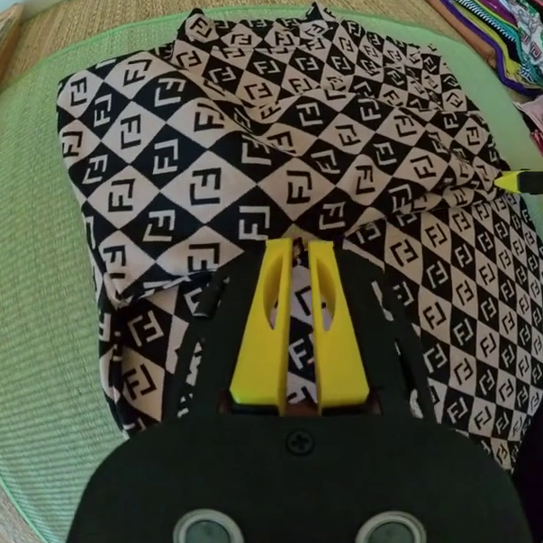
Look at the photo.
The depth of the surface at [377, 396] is 0.061 metres.
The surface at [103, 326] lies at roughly 0.158 metres from the camera.
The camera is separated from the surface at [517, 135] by 0.310 metres.
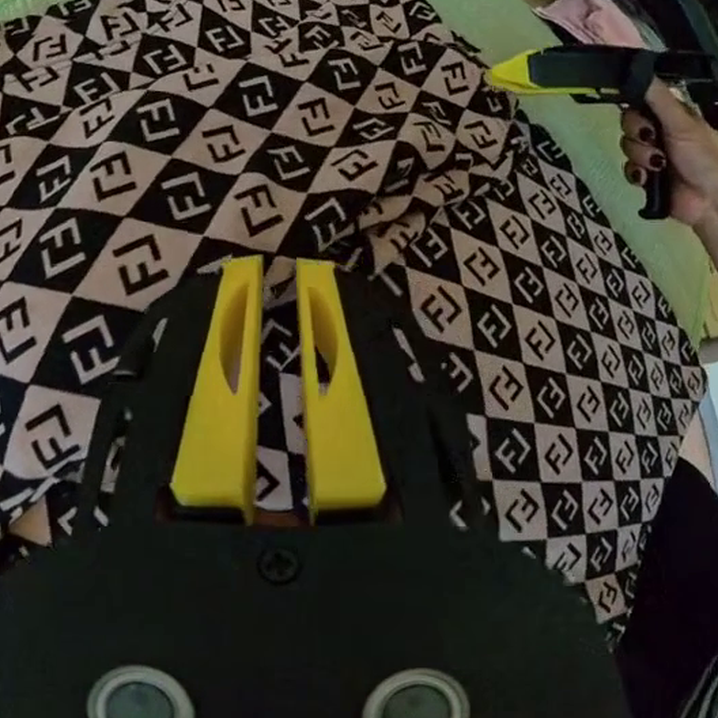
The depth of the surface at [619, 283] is 0.320 metres.
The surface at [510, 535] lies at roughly 0.229 metres from the camera.
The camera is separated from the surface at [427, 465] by 0.075 metres.
